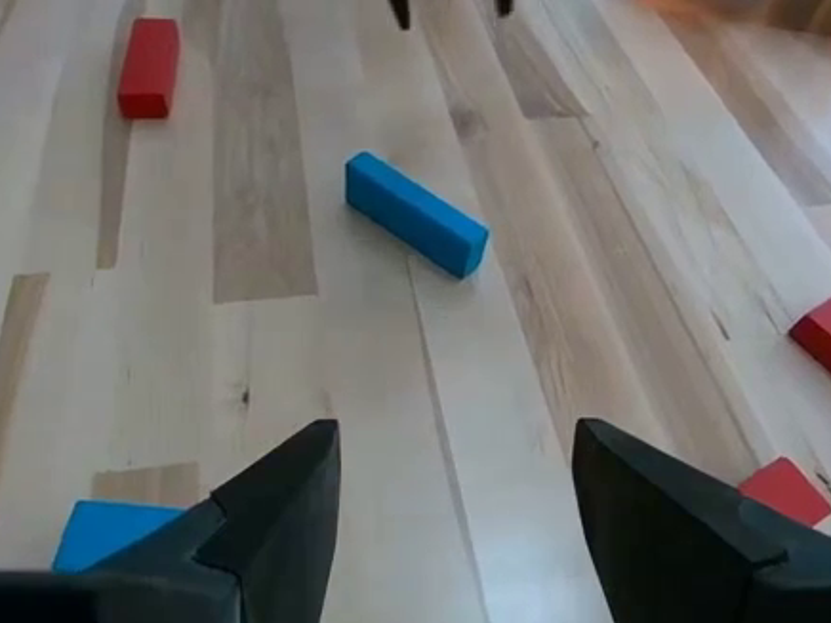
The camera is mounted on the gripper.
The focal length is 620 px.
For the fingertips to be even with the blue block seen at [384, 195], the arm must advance 19.9cm.
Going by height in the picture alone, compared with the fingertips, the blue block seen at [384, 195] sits higher.
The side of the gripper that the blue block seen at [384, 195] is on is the left.
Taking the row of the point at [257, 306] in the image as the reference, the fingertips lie below it.
